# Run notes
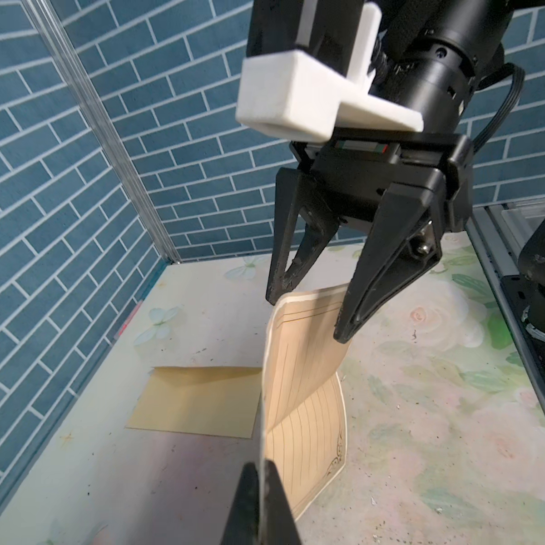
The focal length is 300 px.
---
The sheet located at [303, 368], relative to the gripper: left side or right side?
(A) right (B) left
(A) right
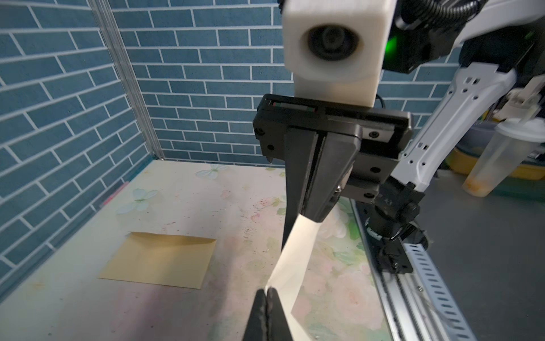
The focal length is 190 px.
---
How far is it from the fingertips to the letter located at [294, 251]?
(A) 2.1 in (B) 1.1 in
(B) 1.1 in
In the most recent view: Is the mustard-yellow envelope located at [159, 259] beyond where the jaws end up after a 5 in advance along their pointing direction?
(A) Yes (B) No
(A) Yes
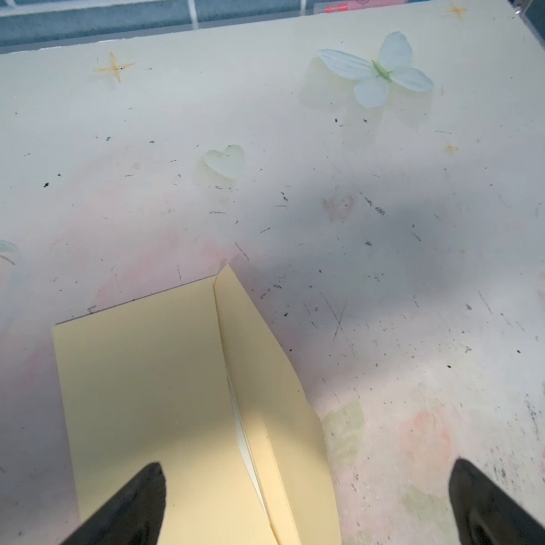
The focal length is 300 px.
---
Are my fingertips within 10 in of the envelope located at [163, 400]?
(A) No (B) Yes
(B) Yes
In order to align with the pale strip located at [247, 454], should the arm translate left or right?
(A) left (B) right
(A) left
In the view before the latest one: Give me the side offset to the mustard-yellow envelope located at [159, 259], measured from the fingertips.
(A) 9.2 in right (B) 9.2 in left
(B) 9.2 in left
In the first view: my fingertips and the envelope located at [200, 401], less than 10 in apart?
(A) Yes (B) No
(B) No
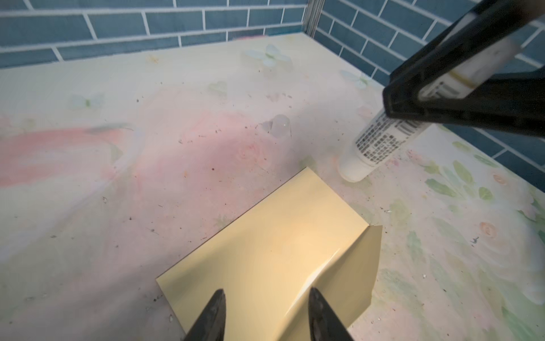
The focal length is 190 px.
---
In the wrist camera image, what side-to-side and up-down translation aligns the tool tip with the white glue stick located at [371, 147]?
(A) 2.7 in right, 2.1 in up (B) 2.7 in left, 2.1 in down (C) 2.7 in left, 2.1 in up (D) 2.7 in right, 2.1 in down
(A) 2.7 in right, 2.1 in up
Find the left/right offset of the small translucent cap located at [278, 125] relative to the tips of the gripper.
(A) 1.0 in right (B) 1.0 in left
(A) 1.0 in right
